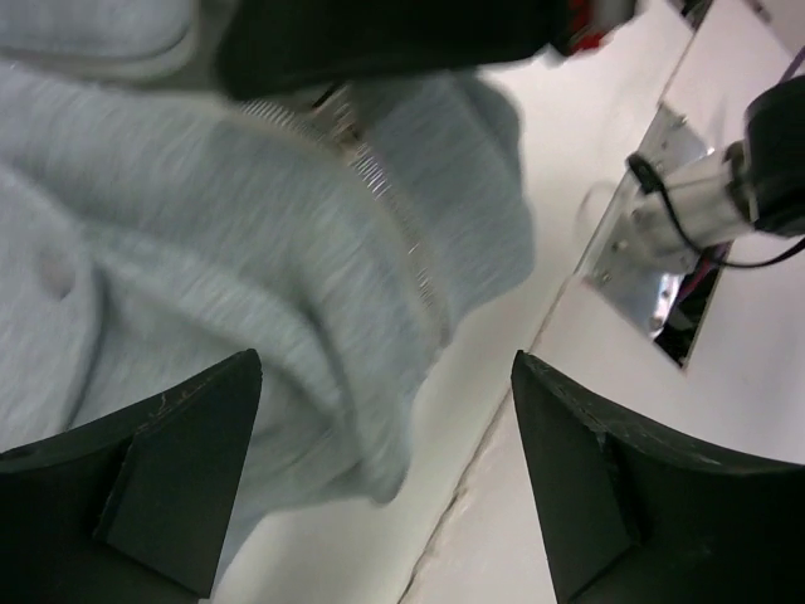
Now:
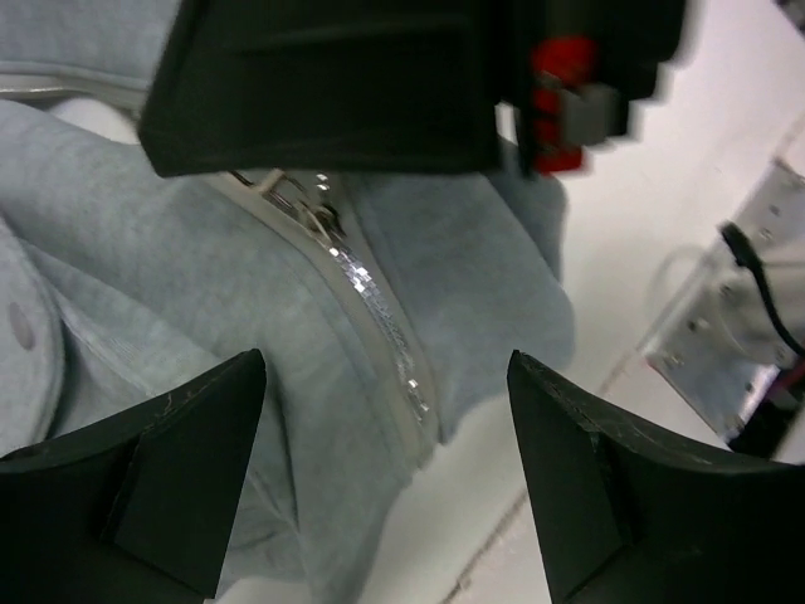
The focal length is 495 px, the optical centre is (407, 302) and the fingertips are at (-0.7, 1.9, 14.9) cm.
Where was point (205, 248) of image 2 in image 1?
[232, 179]
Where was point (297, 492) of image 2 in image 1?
[350, 379]
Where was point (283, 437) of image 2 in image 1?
[322, 339]
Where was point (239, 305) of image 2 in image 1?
[266, 230]
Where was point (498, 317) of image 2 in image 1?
[480, 227]
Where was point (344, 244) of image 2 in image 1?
[366, 157]
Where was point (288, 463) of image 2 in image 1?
[331, 359]
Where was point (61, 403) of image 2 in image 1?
[98, 345]
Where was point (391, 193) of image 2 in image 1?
[398, 112]
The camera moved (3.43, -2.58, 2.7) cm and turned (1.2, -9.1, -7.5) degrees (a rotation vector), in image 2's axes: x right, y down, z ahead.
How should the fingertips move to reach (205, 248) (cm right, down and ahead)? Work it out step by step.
In image 1: (232, 179)
Lens distortion: small
With the camera's turn undone = (232, 179) rotated by (-1.2, 9.1, 7.5) degrees = (333, 179)
Shift in x = 333 - 205 = 128 px
Pixels from centre = 333 - 407 = -74 px
Depth = (focal length * move right - pixels from centre * move ahead) / shift = (495 * 3.43 - (-74) * 2.7) / 128 = (1697.85 - (-199.8)) / 128 = 1897.65 / 128 = 14.8 cm
Right of the camera = (x - centre x) * depth / focal length = (205 - 407) * 14.8 / 495 = -6.0 cm
Down from the camera = (y - centre y) * depth / focal length = (248 - 302) * 14.8 / 495 = -1.6 cm
From the fingertips = (right, down, depth) - fingertips = (-6.0, -1.6, 14.8) - (-0.7, 1.9, 14.9) = (-5.3, -3.5, -0.1) cm
If I closed now, would that point be between the fingertips? no
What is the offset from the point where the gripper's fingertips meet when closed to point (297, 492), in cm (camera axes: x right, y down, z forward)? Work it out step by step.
In image 1: (350, 379)
Lens distortion: small
With the camera's turn undone = (350, 379) rotated by (-1.2, 9.1, 7.5) degrees = (418, 386)
Shift in x = 418 - 297 = 121 px
Pixels from centre = 418 - 407 = 11 px
Depth = (focal length * move right - pixels from centre * move ahead) / shift = (495 * 3.43 - 11 * 2.7) / 121 = (1697.85 - 29.7) / 121 = 1668.15 / 121 = 13.8 cm
Right of the camera = (x - centre x) * depth / focal length = (297 - 407) * 13.8 / 495 = -3.1 cm
Down from the camera = (y - centre y) * depth / focal length = (492 - 302) * 13.8 / 495 = 5.3 cm
From the fingertips = (right, down, depth) - fingertips = (-3.1, 5.3, 13.8) - (-0.7, 1.9, 14.9) = (-2.4, 3.4, -1.1) cm
If I closed now, would that point be between the fingertips? maybe
